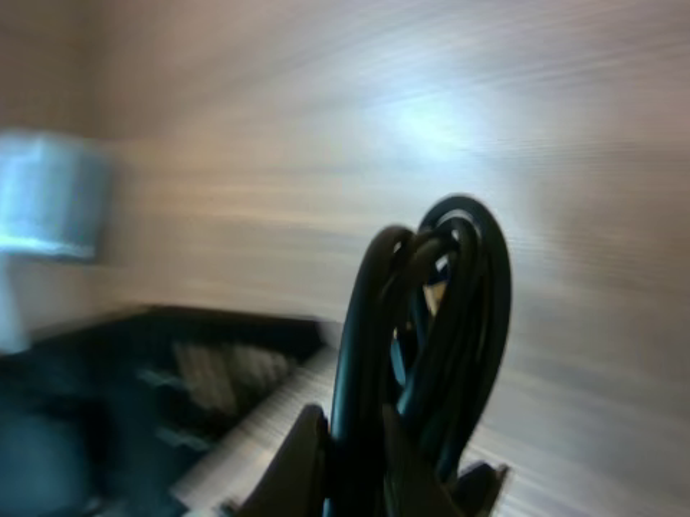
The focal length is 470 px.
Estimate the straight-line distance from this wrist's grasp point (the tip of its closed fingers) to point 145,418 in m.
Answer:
0.09

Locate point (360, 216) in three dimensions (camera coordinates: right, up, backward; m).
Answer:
(0.013, 0.035, -0.387)

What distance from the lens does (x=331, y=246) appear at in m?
0.41

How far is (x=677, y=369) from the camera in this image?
237 millimetres

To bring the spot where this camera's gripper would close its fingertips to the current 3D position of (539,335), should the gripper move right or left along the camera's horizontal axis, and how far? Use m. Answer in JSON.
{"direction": "right", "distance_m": 0.120}

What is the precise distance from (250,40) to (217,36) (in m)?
0.07

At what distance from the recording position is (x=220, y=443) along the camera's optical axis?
159mm

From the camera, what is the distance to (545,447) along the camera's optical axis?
0.29 m

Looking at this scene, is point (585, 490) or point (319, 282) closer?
point (585, 490)

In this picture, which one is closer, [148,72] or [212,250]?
[212,250]

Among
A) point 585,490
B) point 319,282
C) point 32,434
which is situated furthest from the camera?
point 319,282

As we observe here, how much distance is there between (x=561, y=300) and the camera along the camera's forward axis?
0.907ft

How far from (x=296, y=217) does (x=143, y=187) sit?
360 millimetres

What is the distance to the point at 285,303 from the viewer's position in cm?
47.1

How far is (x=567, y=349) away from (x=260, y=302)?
0.32 metres

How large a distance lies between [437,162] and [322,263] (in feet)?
0.49

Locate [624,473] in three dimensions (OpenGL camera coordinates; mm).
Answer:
(159, -122, -260)

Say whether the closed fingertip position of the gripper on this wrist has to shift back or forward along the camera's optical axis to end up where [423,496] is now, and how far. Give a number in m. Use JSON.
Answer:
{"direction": "back", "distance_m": 0.036}

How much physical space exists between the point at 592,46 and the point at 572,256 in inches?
4.61

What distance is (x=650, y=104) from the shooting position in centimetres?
23.5

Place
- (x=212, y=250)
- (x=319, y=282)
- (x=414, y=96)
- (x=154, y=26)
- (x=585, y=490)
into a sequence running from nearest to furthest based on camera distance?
1. (x=585, y=490)
2. (x=414, y=96)
3. (x=319, y=282)
4. (x=212, y=250)
5. (x=154, y=26)

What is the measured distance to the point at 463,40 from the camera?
307 millimetres

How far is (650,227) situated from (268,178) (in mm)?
339

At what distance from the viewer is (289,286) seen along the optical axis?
1.517 ft

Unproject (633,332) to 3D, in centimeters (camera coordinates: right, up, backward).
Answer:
(15.8, -4.1, -25.0)

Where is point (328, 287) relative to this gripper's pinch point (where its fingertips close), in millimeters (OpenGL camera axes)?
(-16, 8, -328)
